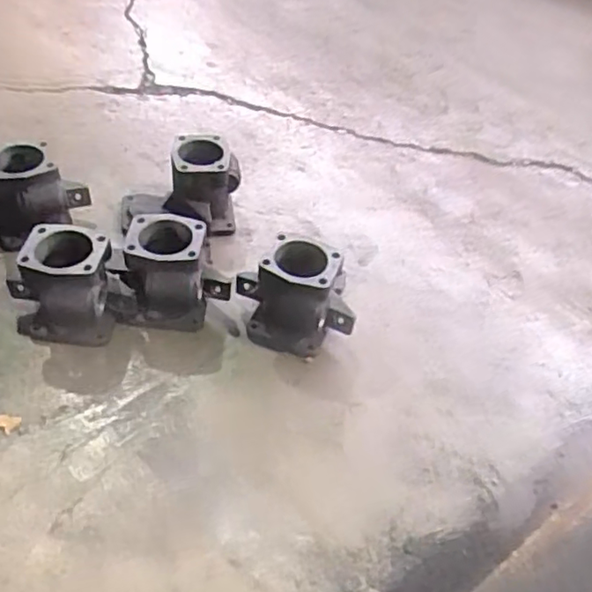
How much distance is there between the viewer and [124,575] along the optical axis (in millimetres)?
645

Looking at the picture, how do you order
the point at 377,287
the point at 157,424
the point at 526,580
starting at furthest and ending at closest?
1. the point at 377,287
2. the point at 157,424
3. the point at 526,580

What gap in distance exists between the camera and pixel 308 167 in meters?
1.162

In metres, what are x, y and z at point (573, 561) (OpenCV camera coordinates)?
(0.261, 0.250, 0.569)

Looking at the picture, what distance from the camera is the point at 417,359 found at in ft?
2.855

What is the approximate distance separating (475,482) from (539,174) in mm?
706

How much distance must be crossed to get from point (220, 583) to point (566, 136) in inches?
44.14

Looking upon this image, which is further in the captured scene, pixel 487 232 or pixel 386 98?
pixel 386 98

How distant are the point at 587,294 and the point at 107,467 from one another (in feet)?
2.545

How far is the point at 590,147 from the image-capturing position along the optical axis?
1276 millimetres

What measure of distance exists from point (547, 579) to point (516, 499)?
0.190 m

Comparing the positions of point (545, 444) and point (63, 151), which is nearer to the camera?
point (545, 444)

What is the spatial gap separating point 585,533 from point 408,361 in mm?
333

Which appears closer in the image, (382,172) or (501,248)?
(501,248)

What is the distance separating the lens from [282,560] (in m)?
0.664

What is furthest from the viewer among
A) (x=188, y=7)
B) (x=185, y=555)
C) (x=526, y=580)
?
(x=188, y=7)

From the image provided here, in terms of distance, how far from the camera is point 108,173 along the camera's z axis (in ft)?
3.694

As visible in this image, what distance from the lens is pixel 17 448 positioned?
730mm

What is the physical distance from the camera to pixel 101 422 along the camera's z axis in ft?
2.503

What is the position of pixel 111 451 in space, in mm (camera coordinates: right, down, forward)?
(-225, 190, 740)

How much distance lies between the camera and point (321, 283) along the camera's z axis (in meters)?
0.788

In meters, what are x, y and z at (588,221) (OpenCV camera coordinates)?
(0.539, -0.137, 1.117)

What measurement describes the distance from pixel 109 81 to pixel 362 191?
2.070 ft
